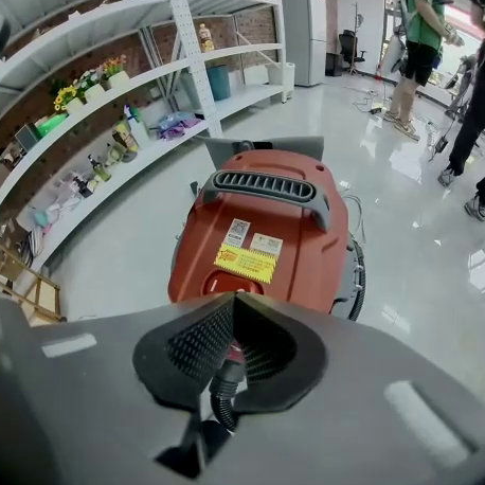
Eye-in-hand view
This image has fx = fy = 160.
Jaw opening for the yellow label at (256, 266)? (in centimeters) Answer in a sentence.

The yellow label at (256, 266) measures 2.5 cm across.

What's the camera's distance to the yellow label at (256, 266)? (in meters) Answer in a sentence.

Along the camera's viewing axis, the yellow label at (256, 266) is 0.146 m out.

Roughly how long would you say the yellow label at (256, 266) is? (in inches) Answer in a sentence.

A ruler laid along the yellow label at (256, 266) would read about 2.2 in.

